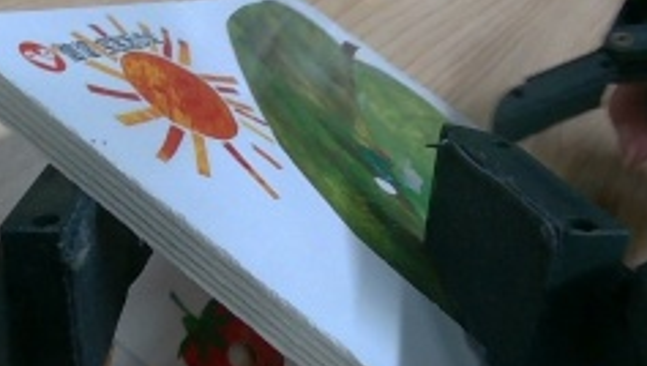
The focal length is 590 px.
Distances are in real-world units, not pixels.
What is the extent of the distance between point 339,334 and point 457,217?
3.0 centimetres

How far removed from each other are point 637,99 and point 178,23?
17.5 centimetres

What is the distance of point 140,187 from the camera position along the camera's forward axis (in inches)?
2.86

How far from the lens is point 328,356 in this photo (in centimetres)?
7.7

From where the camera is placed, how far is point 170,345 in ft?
0.486

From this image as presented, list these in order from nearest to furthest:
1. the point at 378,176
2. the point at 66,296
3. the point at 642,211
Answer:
1. the point at 66,296
2. the point at 378,176
3. the point at 642,211

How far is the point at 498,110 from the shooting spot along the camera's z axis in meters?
0.202

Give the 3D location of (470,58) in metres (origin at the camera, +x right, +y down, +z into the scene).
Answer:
(0.068, -0.059, 0.291)

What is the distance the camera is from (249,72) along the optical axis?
0.124 m

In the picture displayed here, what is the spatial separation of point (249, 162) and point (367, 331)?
30 mm

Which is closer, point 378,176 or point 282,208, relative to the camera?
point 282,208

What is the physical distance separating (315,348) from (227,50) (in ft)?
0.244

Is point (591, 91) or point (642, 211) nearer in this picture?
point (591, 91)

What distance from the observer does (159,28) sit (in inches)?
4.34

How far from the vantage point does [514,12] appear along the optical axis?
339 mm

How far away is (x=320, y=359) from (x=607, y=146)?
26.2cm

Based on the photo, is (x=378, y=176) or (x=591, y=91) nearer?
(x=378, y=176)

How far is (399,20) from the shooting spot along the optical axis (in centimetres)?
28.3

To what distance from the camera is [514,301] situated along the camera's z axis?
8.2cm

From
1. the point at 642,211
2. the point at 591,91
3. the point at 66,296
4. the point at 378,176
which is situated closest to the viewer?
the point at 66,296

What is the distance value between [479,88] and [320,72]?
135 millimetres

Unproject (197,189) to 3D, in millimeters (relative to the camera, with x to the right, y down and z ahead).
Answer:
(-17, 1, 79)

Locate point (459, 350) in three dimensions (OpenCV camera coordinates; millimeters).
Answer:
(19, 24, 91)
